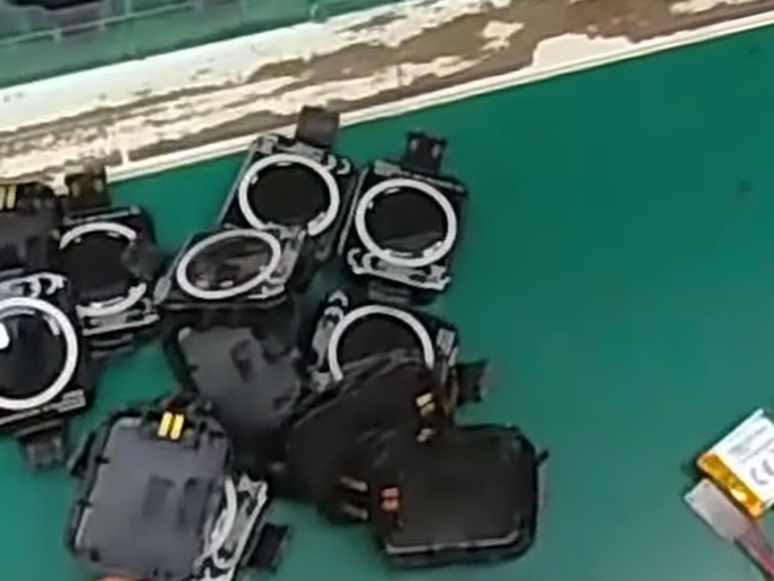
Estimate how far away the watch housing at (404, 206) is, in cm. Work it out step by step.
Edges: (412, 131), (412, 301)
Physical size ~ 4.9 cm
Size in pixels = 301 - 131 = 170 px
Focal length ~ 1160 px
Distance from the camera = focal length * physical size / size in pixels = 1160 * 4.9 / 170 = 33.4 cm
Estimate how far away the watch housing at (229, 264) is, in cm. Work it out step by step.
Edges: (168, 269), (297, 265)
Physical size ~ 3.4 cm
Size in pixels = sqrt((297 - 168)**2 + (269 - 265)**2) = 129 px
Distance from the camera = focal length * physical size / size in pixels = 1160 * 3.4 / 129 = 30.6 cm
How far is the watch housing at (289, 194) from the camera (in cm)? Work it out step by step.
Edges: (336, 110), (280, 231)
Physical size ~ 3.8 cm
Size in pixels = sqrt((336 - 280)**2 + (231 - 110)**2) = 133 px
Distance from the camera = focal length * physical size / size in pixels = 1160 * 3.8 / 133 = 33.1 cm
